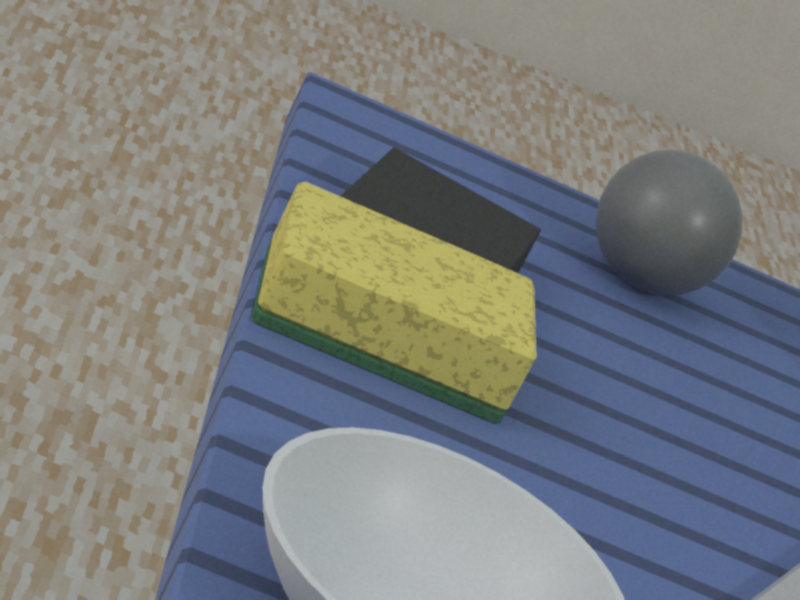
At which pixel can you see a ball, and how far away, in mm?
[669,222], 959 mm

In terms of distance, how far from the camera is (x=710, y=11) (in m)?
3.420

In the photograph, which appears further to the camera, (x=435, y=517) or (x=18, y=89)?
(x=18, y=89)

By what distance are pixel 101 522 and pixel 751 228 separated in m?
1.596

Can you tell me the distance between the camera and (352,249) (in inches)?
32.28

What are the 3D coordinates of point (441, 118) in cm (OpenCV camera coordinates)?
(5.9, -25.6, 306.5)

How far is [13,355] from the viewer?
2044 millimetres

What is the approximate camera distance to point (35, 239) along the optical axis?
2.254 meters

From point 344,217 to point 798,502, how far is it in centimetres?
22.0

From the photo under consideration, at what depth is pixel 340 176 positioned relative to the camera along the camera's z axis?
96.2 centimetres

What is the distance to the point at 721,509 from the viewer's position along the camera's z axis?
847mm

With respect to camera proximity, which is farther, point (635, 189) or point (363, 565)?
point (635, 189)

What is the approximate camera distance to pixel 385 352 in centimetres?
81.2

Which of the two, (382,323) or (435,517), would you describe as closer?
(435,517)

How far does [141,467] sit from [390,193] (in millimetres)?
1112

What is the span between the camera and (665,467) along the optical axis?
85.7 centimetres

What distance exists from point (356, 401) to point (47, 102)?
1.820 metres

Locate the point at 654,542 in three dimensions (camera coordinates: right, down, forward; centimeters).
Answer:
(9.4, 8.9, 80.1)
